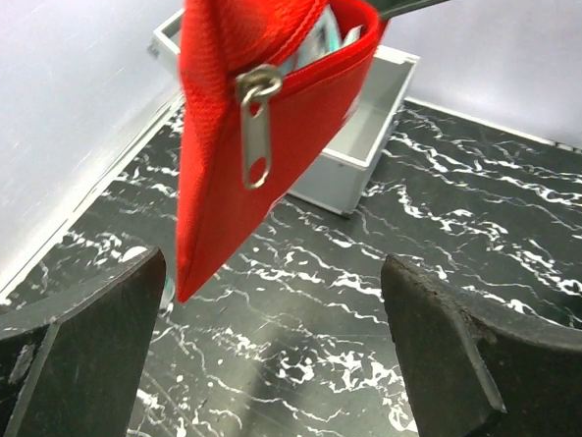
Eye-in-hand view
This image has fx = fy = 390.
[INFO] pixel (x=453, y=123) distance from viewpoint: 70.1 centimetres
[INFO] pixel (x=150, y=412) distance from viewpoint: 41.5 centimetres
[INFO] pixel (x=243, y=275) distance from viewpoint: 51.2 centimetres
